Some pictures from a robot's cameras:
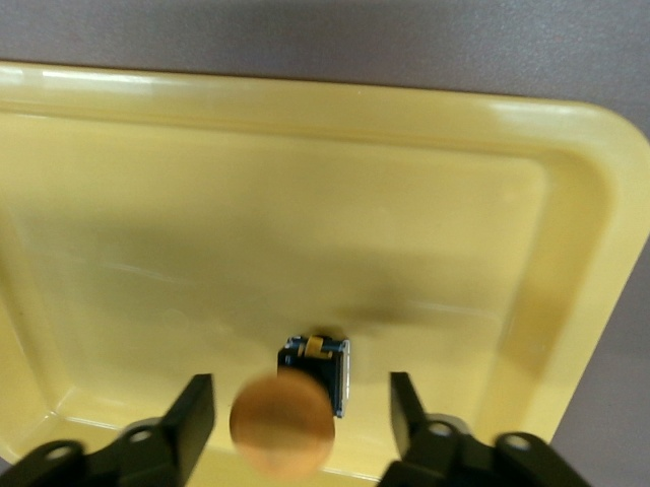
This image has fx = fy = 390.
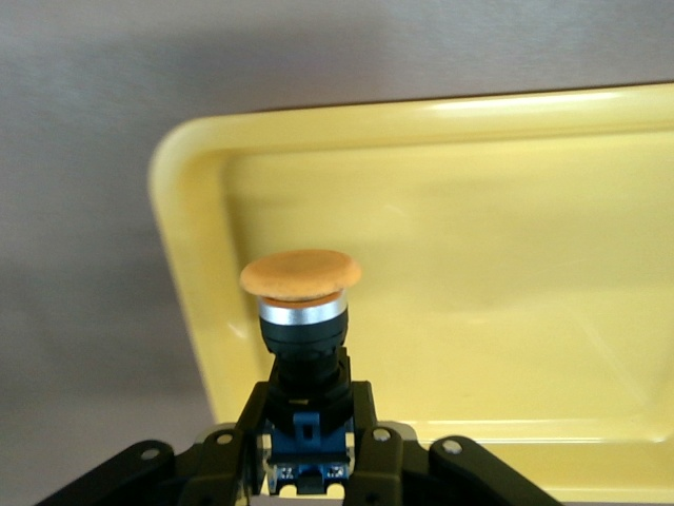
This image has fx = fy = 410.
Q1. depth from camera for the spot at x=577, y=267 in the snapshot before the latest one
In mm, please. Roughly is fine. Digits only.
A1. 146

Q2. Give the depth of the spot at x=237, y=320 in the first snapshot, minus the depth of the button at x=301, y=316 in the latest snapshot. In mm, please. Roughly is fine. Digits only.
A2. 87

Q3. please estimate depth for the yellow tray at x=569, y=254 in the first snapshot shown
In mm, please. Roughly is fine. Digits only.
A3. 149

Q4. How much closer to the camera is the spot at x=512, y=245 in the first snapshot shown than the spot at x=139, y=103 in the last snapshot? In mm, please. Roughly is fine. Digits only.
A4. 37

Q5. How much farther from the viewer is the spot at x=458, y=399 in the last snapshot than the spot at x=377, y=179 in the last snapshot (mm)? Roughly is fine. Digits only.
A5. 63

